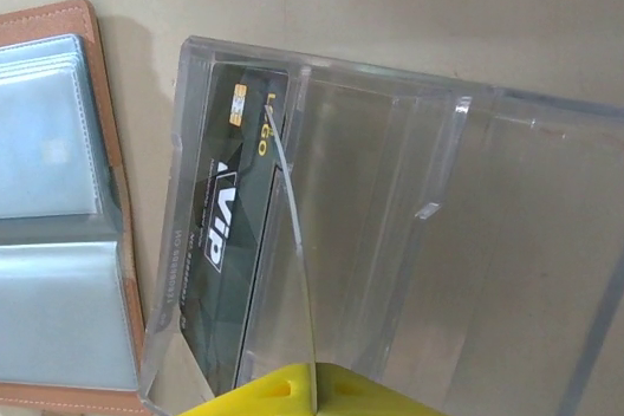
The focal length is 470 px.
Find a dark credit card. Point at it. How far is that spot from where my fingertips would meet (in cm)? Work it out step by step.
Where the fingertips would meet: at (315, 389), depth: about 9.4 cm
Dark credit card: at (235, 161), depth: about 14.4 cm
Ahead = object depth - fingertip depth = 14.4 - 9.4 = 5.0 cm
Right of the fingertips: about -2.4 cm
Down from the fingertips: about -5.3 cm
Total distance = sqrt(ahead^2 + right^2 + down^2) = sqrt(5.0^2 + (-2.4)^2 + (-5.3)^2) = 7.7 cm
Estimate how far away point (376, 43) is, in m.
0.139
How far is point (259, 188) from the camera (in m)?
0.141
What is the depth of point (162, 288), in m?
0.173
